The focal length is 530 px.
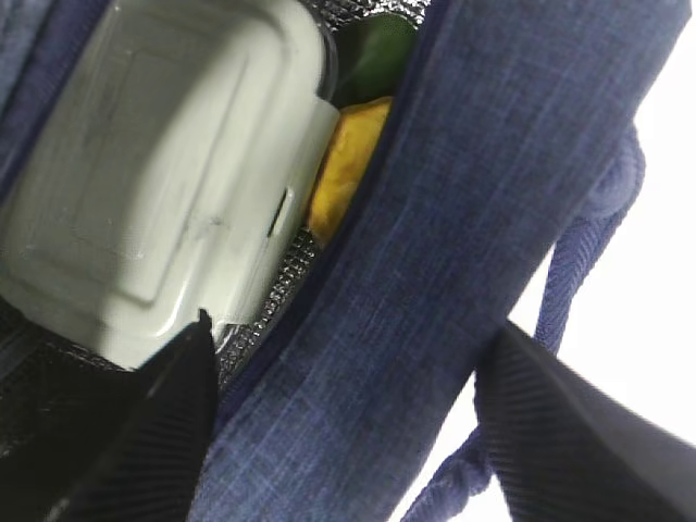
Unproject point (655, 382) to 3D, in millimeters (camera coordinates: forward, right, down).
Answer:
(294, 167, 77)

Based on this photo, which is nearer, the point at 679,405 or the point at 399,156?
the point at 399,156

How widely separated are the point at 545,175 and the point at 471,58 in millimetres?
28

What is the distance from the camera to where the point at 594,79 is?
0.10 m

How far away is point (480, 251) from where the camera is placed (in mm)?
111

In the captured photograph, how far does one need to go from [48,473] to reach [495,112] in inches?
3.74

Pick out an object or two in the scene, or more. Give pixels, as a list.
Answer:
- yellow pear (343,164)
- green cucumber (375,54)

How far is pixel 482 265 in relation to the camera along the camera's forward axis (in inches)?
4.38

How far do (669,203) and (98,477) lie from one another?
0.29 metres

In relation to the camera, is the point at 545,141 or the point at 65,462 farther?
the point at 545,141

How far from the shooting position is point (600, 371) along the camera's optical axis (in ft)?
0.97

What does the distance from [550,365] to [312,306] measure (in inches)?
2.08

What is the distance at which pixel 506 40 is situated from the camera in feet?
0.35

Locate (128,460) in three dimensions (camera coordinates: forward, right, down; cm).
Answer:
(7.5, -3.1, 3.1)

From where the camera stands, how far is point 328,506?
123 millimetres

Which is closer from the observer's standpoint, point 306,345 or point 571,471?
point 571,471

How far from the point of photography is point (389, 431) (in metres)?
0.12

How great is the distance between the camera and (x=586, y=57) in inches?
4.11
